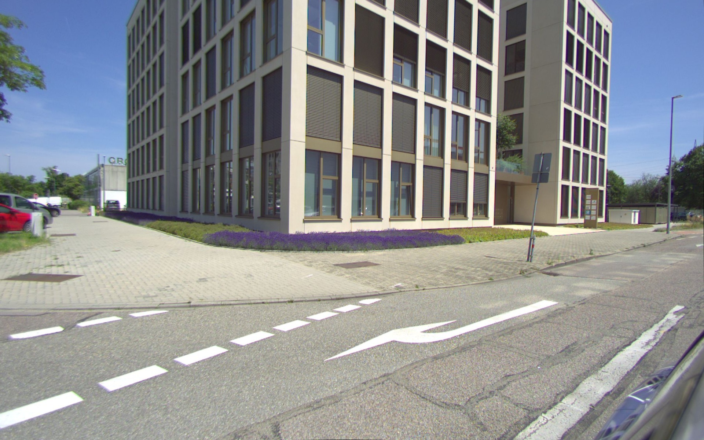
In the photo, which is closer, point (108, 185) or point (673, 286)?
point (673, 286)

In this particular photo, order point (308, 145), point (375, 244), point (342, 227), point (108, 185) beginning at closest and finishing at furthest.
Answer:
point (375, 244) < point (308, 145) < point (342, 227) < point (108, 185)

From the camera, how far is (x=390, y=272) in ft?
29.7

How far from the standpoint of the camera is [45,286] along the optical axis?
6.87 m

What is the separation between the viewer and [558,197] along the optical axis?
1334 inches

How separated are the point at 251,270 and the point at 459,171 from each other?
58.9 ft

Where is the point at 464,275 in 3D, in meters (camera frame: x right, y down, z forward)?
(3.02, 1.49, 9.41)

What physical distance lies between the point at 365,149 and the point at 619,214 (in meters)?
43.9

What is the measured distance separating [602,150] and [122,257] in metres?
48.2

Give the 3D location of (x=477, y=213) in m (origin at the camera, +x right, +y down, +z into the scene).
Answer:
(9.10, -0.16, 25.48)

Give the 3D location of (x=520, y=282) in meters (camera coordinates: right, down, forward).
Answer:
(4.18, 1.54, 8.79)

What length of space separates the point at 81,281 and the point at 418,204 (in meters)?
16.5

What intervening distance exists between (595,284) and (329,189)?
1147 centimetres

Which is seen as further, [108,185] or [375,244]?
[108,185]

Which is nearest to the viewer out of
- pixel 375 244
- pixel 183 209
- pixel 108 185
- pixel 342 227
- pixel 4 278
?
pixel 4 278

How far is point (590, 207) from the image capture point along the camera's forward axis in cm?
3271

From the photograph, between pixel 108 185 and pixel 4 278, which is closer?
pixel 4 278

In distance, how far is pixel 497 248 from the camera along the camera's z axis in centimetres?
1498

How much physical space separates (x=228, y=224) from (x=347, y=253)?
29.5 feet

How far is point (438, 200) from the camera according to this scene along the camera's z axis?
22.2m

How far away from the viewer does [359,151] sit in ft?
58.8

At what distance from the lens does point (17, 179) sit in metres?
58.7

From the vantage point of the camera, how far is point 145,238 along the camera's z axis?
14758 millimetres
